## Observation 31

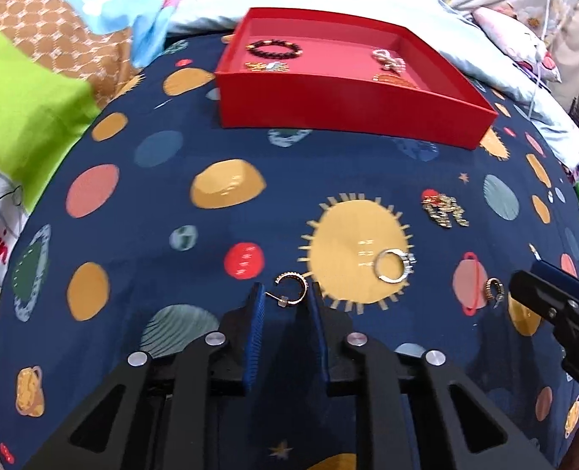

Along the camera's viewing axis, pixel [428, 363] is 6.2 cm out.
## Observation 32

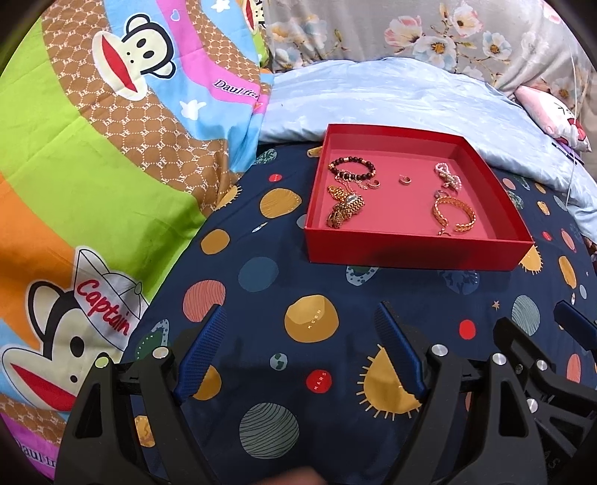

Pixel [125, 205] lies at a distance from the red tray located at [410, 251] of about 29.5 cm.
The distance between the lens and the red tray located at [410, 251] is 18.3 cm.
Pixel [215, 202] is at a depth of 32.7 cm.
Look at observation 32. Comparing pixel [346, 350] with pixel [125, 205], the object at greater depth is pixel [125, 205].
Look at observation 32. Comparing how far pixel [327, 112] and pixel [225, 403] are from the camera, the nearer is pixel [225, 403].
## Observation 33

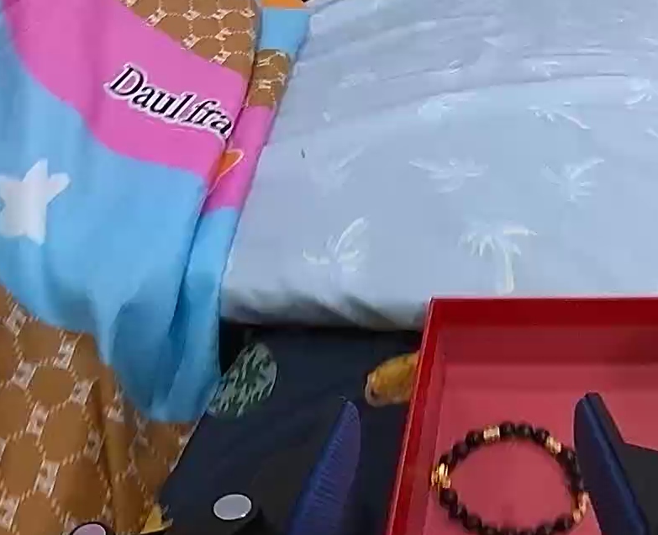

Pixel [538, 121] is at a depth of 34.4 cm.
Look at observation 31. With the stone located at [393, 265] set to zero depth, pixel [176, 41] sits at 15.5 cm.
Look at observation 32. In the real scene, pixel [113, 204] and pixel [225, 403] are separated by 22.7 cm, point to point.
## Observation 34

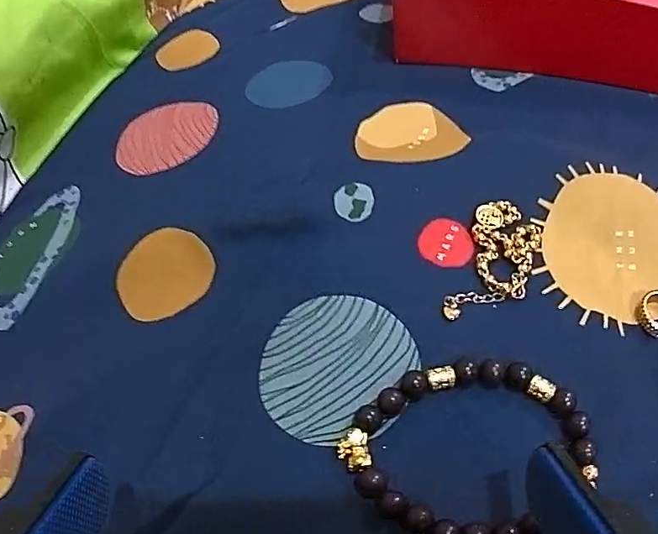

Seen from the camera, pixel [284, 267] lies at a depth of 17.1 cm.
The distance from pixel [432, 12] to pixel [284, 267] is 13.5 cm.
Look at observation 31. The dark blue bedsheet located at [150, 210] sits 14.4 cm from the camera.
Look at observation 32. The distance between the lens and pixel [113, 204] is 18.7 cm.
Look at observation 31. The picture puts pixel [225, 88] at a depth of 15.1 cm.
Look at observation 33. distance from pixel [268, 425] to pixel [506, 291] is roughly 14.1 cm
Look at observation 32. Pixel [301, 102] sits 45.0 cm from the camera.
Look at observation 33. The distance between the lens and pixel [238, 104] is 39.9 cm.
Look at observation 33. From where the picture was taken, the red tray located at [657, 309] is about 19.5 cm away.
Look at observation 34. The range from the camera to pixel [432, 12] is 20.8 cm.
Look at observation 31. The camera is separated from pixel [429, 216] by 15.9 cm.
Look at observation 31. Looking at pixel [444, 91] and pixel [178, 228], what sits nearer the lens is pixel [178, 228].
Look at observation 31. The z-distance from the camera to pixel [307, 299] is 12.6 cm.
